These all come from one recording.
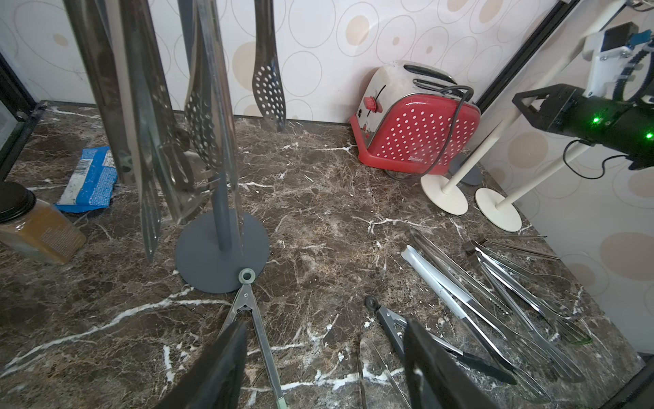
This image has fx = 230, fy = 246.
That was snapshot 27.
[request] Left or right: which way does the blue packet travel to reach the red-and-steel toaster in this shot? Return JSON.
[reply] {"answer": "right"}
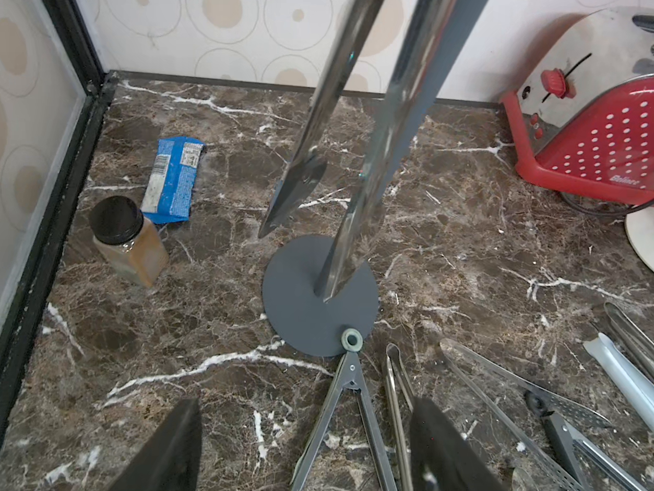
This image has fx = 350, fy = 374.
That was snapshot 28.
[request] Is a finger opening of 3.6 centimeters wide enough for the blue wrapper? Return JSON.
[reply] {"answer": false}
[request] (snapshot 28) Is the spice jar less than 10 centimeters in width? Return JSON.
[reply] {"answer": true}
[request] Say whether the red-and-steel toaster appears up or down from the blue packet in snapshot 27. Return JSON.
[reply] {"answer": "up"}
